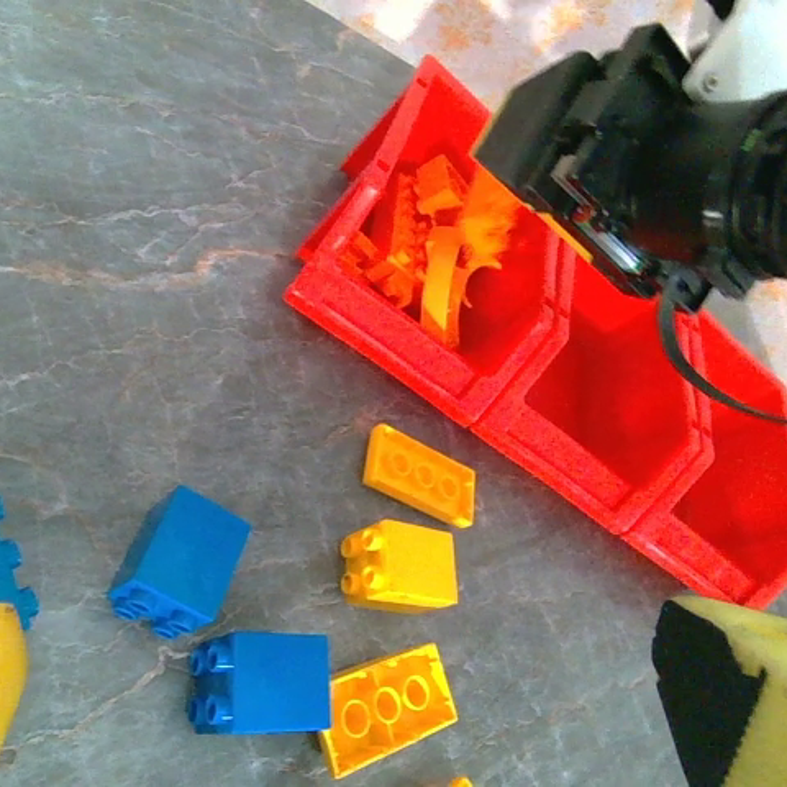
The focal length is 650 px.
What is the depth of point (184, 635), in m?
0.242
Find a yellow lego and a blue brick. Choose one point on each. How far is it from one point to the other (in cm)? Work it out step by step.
Yellow lego: at (391, 700), depth: about 25.6 cm
Blue brick: at (263, 681), depth: about 21.9 cm
Gap across the image: about 5.3 cm
Depth gap = 25.6 - 21.9 = 3.7 cm
Straight-line distance = sqrt(gap across the image^2 + depth gap^2) = sqrt(5.3^2 + 3.7^2) = 6.5 cm
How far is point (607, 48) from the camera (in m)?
0.561
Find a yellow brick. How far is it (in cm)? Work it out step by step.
Position in the image: (397, 561)
Edges: (346, 565), (454, 565)
Size in pixels = 454 - 346 = 108 px
Actual size: about 4.8 cm
Depth = focal length * actual size / size in pixels = 650 * 4.8 / 108 = 28.9 cm
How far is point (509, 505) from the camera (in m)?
0.373
